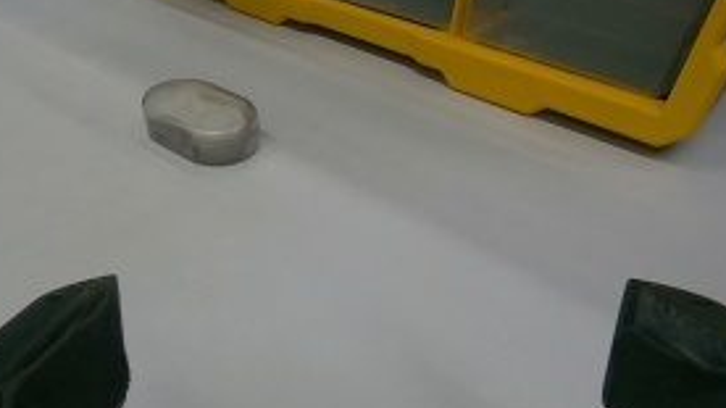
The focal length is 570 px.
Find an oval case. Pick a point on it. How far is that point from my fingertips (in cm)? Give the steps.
Where the fingertips would meet: at (352, 309), depth ≈ 11.2 cm
Oval case: at (201, 119), depth ≈ 27.3 cm
Ahead = object depth − fingertip depth = 27.3 − 11.2 = 16.1 cm
Right of the fingertips ≈ -5.9 cm
Down from the fingertips ≈ -8.1 cm
Straight-line distance = √(ahead² + right² + down²) = √(16.1² + (-5.9)² + (-8.1)²) = 19.0 cm
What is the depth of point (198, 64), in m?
0.358
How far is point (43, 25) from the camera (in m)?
0.400
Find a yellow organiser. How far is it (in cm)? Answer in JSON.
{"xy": [527, 27], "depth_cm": 30.5}
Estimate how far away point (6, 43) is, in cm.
37.6
